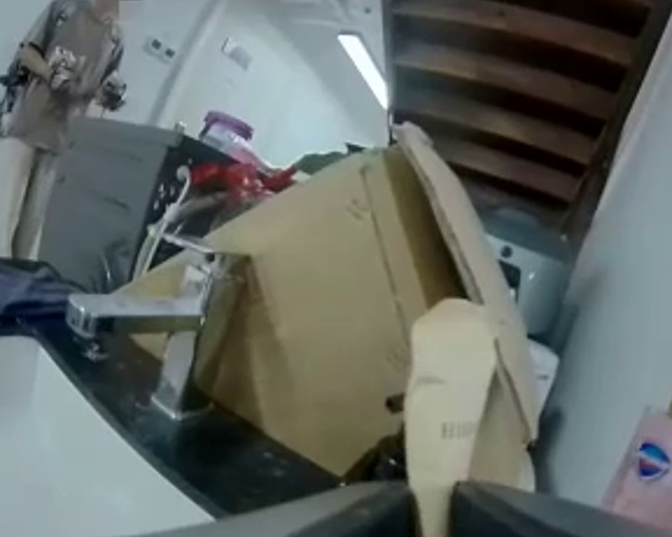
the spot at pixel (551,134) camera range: 1564 mm.
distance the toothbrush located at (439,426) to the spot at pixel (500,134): 1966 mm.
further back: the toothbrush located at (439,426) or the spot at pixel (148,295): The spot at pixel (148,295).
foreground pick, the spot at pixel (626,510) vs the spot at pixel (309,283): The spot at pixel (626,510).
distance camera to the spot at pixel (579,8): 1100 mm.
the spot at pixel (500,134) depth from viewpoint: 1699 mm.
